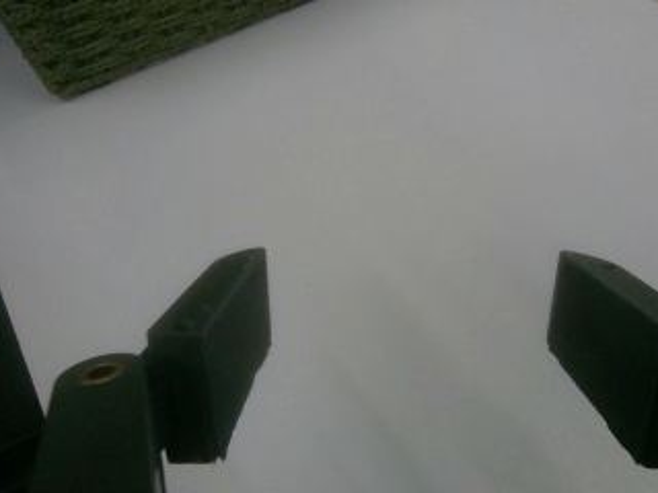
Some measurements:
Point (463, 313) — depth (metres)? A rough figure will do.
0.21 m or so.

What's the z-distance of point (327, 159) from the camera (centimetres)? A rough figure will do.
The camera is 27 cm from point (327, 159).

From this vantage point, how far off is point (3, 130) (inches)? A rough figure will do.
Approximately 12 in.

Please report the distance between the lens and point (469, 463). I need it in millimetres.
I'd say 170 mm.

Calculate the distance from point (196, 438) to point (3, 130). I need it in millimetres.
Somewhere around 317 mm.

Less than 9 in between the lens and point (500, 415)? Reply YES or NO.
YES

